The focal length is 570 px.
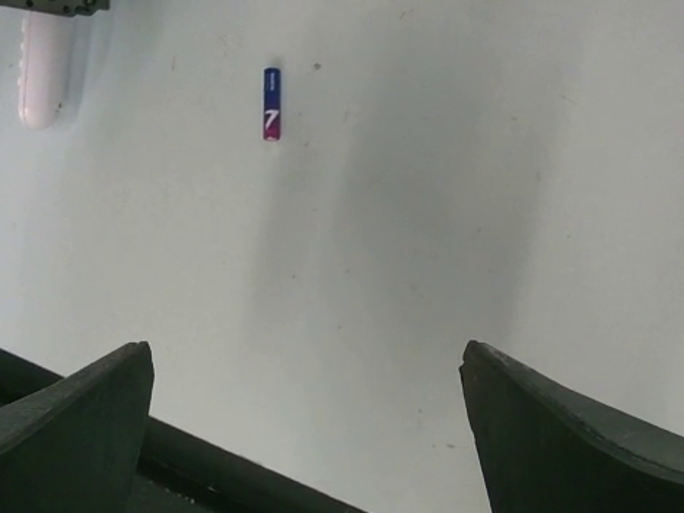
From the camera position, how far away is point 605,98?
0.295 m

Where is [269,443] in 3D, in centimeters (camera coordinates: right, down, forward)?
(-4.6, 11.7, 34.8)

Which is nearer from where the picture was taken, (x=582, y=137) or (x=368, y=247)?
(x=582, y=137)

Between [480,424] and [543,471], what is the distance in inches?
1.41

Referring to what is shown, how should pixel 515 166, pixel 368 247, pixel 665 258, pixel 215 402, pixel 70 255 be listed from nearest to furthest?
1. pixel 665 258
2. pixel 515 166
3. pixel 368 247
4. pixel 215 402
5. pixel 70 255

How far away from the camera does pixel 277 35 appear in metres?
0.357

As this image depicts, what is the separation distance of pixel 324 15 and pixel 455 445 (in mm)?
261

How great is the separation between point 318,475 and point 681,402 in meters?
0.197

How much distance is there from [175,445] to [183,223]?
15.0cm

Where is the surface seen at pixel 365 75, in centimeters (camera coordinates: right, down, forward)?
(1.3, -10.5, 33.8)

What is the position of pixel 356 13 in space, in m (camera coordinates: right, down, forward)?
(0.008, -0.141, 0.341)

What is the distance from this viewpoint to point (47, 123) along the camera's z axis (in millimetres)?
414

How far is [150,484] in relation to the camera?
0.374m

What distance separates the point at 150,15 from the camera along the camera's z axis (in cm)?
39.0

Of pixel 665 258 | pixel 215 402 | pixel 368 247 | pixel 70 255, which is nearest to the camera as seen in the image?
pixel 665 258

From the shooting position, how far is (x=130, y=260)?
1.272 ft

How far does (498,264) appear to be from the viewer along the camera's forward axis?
1.012 feet

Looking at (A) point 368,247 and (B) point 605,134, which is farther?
(A) point 368,247

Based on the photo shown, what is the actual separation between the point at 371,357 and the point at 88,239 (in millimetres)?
224

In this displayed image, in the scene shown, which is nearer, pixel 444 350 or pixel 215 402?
pixel 444 350

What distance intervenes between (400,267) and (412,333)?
3.8 cm

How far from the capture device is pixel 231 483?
0.359m

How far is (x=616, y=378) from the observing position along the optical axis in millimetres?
288
